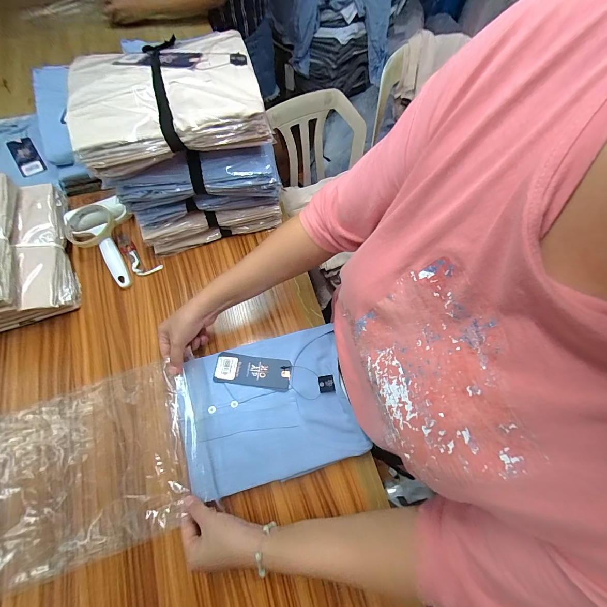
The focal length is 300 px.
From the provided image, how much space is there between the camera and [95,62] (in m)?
0.421

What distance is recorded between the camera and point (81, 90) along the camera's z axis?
1.301 ft

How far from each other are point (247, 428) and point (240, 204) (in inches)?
15.12

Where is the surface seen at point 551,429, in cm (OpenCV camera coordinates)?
(13.4, 6.8, 16.1)

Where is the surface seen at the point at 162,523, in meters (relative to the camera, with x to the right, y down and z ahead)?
(-0.183, 0.285, 0.386)

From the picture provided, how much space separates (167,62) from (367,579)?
670 mm

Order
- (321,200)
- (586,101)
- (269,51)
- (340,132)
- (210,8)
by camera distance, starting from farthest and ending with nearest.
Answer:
(340,132) > (269,51) > (210,8) > (321,200) > (586,101)

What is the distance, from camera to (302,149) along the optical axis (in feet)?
3.512

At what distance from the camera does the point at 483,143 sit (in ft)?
0.616

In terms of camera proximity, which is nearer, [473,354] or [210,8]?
[473,354]

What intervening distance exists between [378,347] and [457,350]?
7.7 centimetres

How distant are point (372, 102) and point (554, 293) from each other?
1775 millimetres

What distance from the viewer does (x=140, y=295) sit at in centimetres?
55.9

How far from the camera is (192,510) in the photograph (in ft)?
1.263

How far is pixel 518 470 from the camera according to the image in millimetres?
176

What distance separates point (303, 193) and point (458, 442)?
884 millimetres

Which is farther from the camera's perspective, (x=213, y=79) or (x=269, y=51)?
(x=269, y=51)

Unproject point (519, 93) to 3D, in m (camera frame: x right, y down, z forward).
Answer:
(0.123, -0.120, 0.170)

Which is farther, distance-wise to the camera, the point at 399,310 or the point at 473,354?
the point at 399,310

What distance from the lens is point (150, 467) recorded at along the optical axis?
1.369ft

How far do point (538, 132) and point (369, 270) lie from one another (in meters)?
0.146

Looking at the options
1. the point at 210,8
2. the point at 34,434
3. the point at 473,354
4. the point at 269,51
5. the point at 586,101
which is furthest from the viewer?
the point at 269,51

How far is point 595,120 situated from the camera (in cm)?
14.2
